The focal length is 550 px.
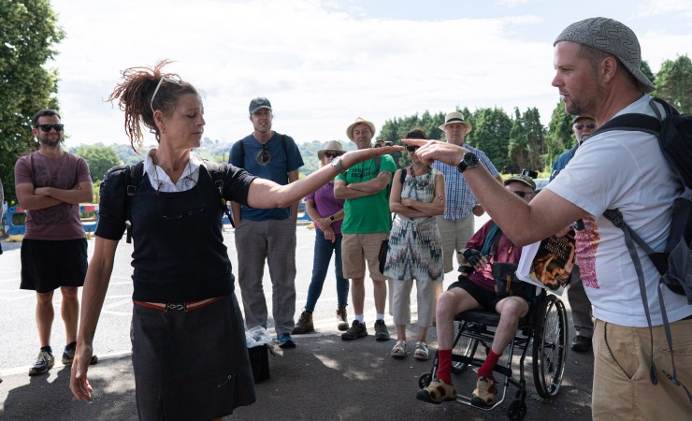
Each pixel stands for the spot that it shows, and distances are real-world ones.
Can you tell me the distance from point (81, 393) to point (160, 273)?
72cm

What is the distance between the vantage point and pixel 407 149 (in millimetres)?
4488

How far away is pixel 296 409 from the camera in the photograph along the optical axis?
428cm

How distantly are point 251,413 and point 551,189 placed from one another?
10.4 ft

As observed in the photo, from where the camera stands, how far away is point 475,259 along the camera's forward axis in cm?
486

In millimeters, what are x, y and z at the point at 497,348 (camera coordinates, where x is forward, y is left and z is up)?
(4270, -1167, -1066)

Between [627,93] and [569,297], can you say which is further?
[569,297]

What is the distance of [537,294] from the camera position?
4469 mm

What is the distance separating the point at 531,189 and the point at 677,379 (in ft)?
10.1

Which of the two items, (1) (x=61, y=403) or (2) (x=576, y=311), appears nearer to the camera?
(1) (x=61, y=403)

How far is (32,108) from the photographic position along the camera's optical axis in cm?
2416

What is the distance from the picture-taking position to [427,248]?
5.63 meters

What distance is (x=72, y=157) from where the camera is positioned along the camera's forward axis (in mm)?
5520

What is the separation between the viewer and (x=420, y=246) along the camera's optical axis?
5625mm

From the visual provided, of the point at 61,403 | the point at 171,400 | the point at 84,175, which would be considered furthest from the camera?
the point at 84,175

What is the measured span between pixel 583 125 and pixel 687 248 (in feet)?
14.2

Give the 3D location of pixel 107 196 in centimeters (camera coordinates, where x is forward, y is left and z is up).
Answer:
(253, 109, 6)

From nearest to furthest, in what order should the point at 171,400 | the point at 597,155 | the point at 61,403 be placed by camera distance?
the point at 597,155 → the point at 171,400 → the point at 61,403

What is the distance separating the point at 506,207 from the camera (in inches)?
74.0

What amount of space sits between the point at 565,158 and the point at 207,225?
441cm

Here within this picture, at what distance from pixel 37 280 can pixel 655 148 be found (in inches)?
206

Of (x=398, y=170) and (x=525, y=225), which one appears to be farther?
(x=398, y=170)

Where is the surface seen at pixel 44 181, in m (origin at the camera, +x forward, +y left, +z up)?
(5.28, 2.88, 0.27)
